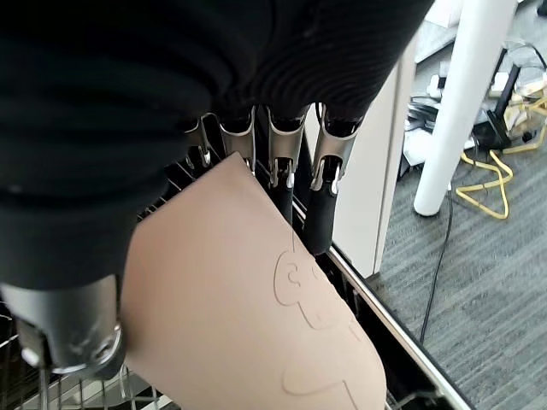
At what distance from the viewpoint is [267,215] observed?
114 mm

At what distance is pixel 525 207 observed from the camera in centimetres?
78.8

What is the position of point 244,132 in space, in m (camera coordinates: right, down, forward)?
(-0.007, -0.039, 0.124)

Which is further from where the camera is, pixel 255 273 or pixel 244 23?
pixel 255 273

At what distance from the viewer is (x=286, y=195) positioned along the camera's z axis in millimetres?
144

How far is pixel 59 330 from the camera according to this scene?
0.066m

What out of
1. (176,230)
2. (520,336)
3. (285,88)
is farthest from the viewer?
(520,336)

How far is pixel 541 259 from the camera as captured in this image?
716mm

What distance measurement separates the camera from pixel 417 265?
0.784 m

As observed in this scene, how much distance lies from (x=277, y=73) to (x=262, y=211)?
5.5 centimetres

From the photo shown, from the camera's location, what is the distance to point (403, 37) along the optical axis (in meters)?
0.061

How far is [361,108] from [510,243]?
37.50 inches

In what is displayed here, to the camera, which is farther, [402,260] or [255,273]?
[402,260]

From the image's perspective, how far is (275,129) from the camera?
0.126m

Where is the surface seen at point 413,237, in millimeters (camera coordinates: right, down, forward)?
(467, 59, 824)

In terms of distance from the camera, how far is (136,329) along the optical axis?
0.098 metres

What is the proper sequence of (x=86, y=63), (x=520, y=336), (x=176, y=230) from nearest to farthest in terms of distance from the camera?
(x=86, y=63)
(x=176, y=230)
(x=520, y=336)

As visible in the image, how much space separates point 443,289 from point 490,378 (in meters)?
0.216

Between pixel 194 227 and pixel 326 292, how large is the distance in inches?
2.52

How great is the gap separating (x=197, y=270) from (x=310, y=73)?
76 mm

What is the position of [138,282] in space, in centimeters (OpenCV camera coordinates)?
(-4.4, 2.3, 9.8)

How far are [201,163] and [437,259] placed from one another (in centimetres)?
85.8

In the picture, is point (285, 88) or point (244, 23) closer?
point (244, 23)
